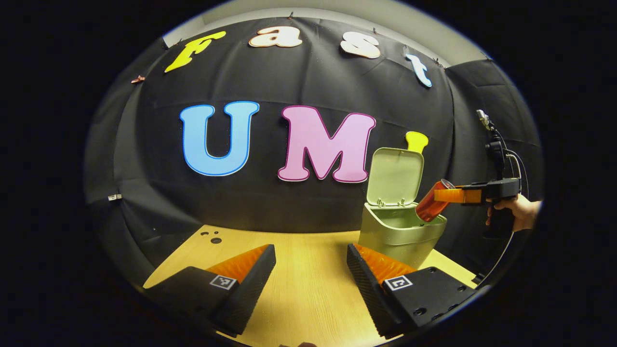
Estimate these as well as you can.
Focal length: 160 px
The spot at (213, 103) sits 422 millimeters from the camera.
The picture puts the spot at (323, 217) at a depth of 649 millimeters.
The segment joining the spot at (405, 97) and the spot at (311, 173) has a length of 605 millimeters.
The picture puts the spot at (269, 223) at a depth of 641 millimeters.
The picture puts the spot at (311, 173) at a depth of 561 millimeters.
